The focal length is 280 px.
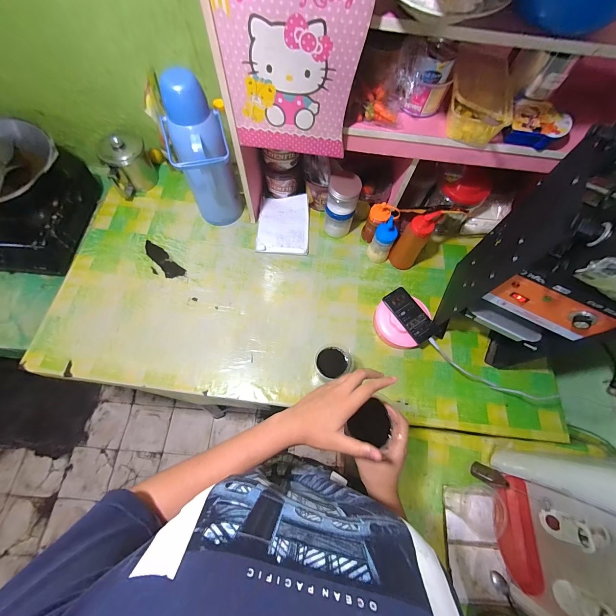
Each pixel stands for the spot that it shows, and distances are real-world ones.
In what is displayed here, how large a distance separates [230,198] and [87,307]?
514 millimetres

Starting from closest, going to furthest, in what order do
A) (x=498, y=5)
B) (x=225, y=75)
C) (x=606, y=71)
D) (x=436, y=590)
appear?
(x=436, y=590) < (x=498, y=5) < (x=225, y=75) < (x=606, y=71)

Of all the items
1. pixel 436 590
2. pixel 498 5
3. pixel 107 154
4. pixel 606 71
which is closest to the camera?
pixel 436 590

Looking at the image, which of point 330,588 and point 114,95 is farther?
point 114,95

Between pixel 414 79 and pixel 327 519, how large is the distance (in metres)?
0.728

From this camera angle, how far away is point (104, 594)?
17.2 centimetres

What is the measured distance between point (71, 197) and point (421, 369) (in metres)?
1.185

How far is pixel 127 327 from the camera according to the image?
2.482 feet

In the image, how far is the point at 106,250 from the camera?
0.850 meters

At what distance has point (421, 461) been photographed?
0.679 meters

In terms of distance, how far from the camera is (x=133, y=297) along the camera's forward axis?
79.8 centimetres

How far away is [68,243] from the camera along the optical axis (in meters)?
0.885

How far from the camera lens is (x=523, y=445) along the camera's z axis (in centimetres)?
68.5

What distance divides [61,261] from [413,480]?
1.200 m

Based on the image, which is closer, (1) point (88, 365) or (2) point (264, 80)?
(2) point (264, 80)

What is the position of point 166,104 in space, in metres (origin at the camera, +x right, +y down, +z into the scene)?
(-0.308, -0.442, 0.602)

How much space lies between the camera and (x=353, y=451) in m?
0.338

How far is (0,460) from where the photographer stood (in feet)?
4.326

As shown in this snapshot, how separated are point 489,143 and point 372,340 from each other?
1.703 feet

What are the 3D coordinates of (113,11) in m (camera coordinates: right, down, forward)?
(-0.487, -0.743, 0.693)

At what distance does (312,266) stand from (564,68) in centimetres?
67.0

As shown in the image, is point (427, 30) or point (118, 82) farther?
point (118, 82)

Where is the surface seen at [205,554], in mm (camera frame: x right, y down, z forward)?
(-74, 177, 199)
